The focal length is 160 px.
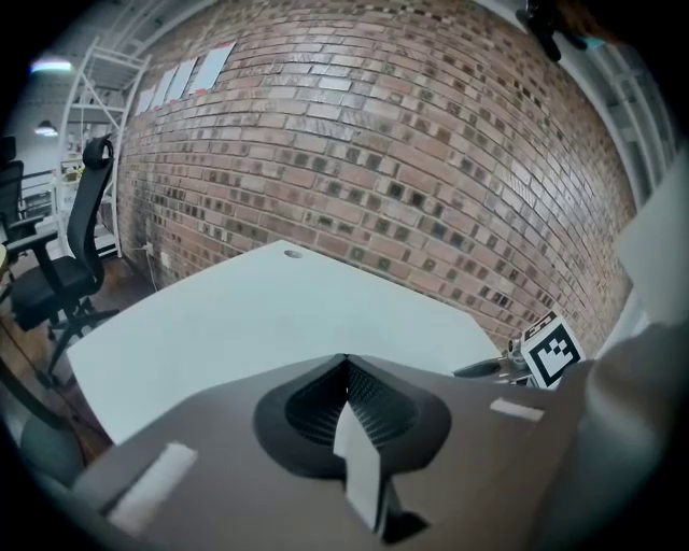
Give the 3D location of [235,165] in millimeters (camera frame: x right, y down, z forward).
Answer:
(-424, -429, 495)

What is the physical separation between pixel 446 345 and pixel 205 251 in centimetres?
101.4

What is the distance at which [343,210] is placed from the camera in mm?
515

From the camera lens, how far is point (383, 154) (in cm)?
43.2

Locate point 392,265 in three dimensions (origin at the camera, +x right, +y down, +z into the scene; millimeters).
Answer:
(174, -31, 557)

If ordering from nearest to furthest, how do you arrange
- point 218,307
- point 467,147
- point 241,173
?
point 218,307 < point 467,147 < point 241,173

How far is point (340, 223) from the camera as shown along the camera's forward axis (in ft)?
1.74

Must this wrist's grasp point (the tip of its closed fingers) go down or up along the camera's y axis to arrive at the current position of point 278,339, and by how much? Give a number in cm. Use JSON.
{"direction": "down", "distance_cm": 3.6}

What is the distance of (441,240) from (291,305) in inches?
20.25

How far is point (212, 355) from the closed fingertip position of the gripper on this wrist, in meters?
0.17

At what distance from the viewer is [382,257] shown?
55.3 centimetres

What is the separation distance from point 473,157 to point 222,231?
1009 millimetres

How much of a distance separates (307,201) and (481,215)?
2.006 ft

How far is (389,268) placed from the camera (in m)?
0.56

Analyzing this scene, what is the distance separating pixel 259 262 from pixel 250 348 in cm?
24.7

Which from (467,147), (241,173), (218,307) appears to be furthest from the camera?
(241,173)

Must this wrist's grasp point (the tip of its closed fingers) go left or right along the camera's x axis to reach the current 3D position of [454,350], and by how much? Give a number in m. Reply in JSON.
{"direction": "right", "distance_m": 0.250}

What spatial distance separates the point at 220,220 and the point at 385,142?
71.2 centimetres

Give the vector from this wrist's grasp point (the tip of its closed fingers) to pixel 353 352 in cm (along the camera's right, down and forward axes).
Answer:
(0.8, 6.5, 11.9)

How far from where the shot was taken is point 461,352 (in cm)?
30.9

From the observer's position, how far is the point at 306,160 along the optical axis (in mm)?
469

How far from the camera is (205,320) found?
0.18 metres

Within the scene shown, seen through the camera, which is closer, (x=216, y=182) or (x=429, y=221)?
(x=429, y=221)

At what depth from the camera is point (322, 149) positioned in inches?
17.68

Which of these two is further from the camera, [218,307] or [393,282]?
[393,282]

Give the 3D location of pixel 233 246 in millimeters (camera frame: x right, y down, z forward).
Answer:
(-479, -118, 621)
